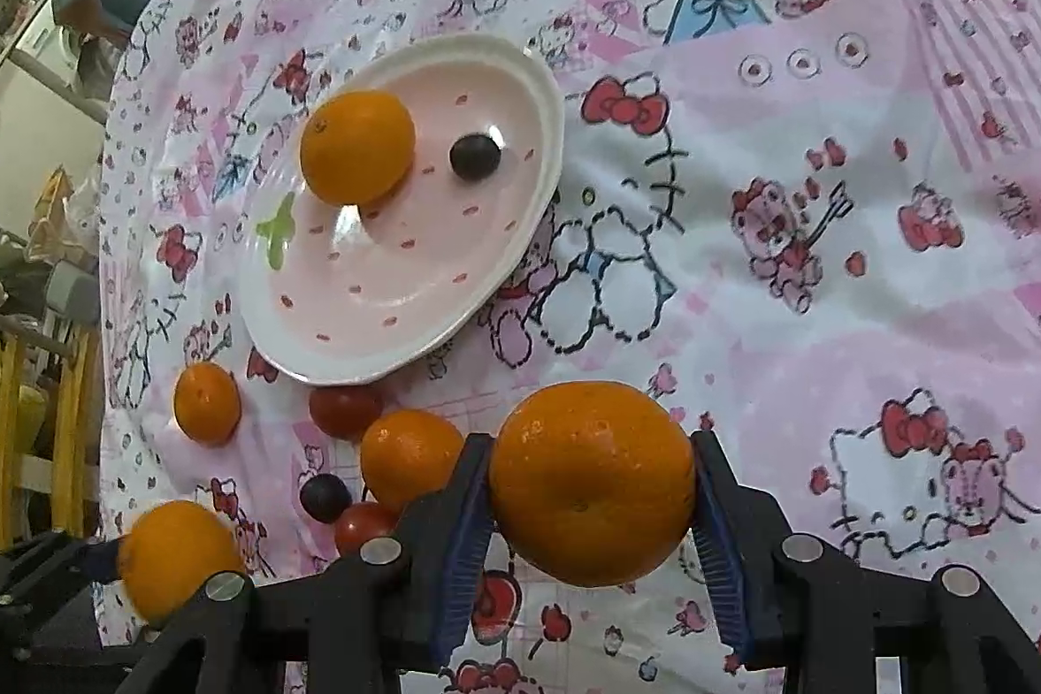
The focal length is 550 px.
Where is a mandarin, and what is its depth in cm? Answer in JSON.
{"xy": [591, 465], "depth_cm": 9.2}
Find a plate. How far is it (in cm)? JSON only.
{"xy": [345, 293], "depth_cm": 26.1}
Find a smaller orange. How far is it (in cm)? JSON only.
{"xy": [207, 393], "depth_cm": 23.6}
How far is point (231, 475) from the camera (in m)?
0.243
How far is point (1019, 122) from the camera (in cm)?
16.2
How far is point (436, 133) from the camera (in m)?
0.281
